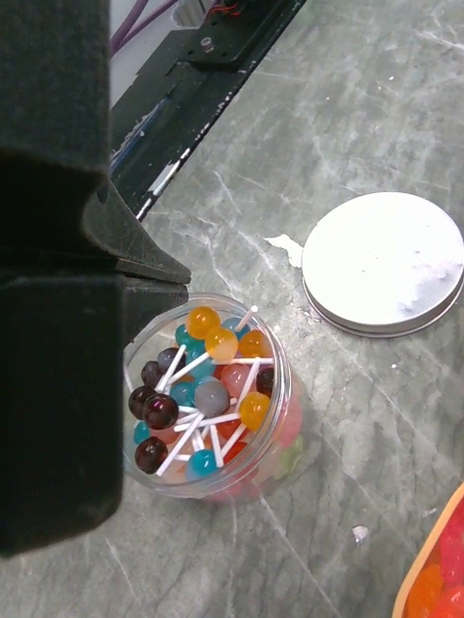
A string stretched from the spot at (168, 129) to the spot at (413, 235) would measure 23 centimeters.
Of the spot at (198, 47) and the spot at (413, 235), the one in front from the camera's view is the spot at (413, 235).
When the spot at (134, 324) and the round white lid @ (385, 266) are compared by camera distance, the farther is the round white lid @ (385, 266).
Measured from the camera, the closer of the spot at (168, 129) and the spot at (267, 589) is the spot at (267, 589).
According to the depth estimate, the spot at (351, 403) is 20 centimeters from the camera.
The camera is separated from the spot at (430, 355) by 20 centimeters.
